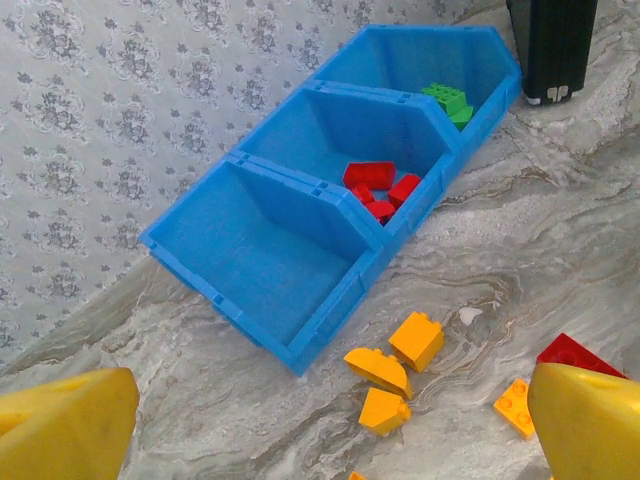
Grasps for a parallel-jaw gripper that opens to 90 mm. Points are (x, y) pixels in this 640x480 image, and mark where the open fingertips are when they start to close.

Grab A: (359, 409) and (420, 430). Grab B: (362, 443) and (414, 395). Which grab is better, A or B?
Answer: A

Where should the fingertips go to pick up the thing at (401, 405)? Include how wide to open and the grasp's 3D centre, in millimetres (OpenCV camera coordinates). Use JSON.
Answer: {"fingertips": [[360, 399], [421, 429]], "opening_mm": 60, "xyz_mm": [57, 154, 346]}

